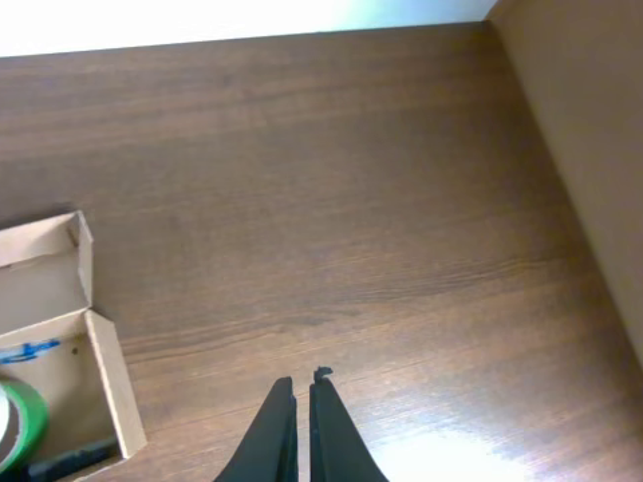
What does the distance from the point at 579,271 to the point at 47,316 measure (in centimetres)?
67.0

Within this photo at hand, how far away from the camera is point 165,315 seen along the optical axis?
491mm

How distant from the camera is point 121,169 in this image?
20.94 inches

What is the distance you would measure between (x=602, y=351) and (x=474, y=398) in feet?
0.684

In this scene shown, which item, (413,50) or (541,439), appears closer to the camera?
(541,439)

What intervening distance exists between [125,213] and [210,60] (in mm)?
254

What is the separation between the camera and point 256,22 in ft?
2.000

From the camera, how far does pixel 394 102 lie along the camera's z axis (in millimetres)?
658

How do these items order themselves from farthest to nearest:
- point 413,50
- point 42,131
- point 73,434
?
1. point 413,50
2. point 42,131
3. point 73,434

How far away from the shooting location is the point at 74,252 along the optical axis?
1.559 feet

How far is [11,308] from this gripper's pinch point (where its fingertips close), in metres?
0.419

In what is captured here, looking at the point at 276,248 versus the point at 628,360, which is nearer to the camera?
the point at 276,248

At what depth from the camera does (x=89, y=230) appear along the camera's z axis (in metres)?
0.499

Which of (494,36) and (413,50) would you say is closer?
(413,50)

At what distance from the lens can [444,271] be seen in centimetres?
58.8

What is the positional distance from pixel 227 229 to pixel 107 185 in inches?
6.09

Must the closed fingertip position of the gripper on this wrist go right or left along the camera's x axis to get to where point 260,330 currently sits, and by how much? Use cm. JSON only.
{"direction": "left", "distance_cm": 6.8}

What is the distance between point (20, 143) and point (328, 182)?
0.387m

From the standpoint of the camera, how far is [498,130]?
0.686 meters

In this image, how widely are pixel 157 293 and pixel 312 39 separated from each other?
0.441 m

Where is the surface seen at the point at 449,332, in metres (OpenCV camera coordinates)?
(0.163, 0.117, 0.562)

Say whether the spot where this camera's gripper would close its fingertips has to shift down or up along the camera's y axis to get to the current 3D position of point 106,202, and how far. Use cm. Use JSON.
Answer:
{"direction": "up", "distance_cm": 8.1}

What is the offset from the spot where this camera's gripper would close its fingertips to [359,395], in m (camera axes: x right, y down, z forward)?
(0.048, 0.147, 0.418)

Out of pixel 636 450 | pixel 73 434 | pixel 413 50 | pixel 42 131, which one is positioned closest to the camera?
pixel 73 434

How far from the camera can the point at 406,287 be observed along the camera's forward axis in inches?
22.38

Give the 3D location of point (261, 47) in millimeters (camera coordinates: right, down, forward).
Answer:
(-88, -285, 635)

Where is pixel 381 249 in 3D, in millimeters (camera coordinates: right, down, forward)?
(78, 11, 577)
